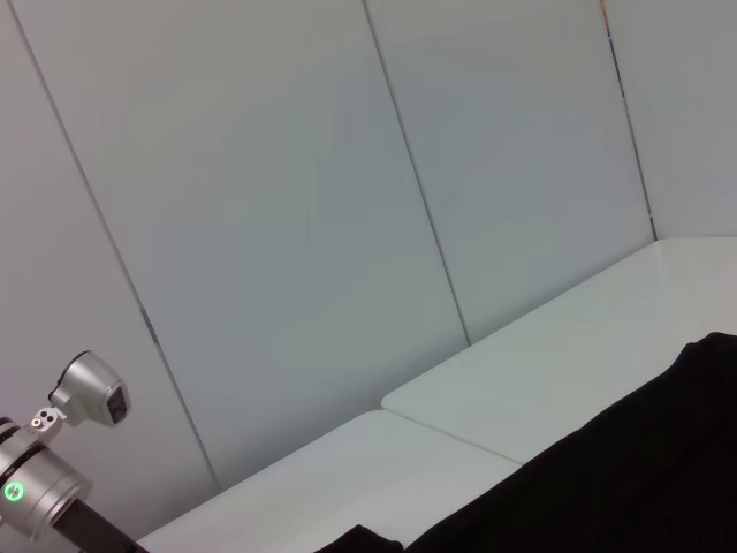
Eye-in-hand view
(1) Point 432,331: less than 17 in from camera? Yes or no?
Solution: No
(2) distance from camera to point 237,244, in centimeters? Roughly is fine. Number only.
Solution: 84
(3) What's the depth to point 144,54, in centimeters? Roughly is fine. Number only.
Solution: 77
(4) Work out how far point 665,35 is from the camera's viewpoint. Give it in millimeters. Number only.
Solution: 958
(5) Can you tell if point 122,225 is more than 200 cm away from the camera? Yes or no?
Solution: No
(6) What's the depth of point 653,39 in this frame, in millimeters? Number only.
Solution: 973
